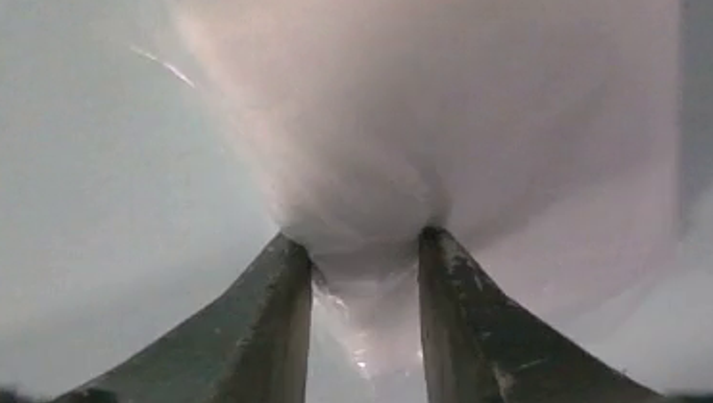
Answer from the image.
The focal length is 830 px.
What is the depth value of point (398, 83)?
131 mm.
which is deeper point (444, 294) or point (708, 344)
Point (708, 344).
How far is point (227, 146) from where the picture was taken?
140 mm.
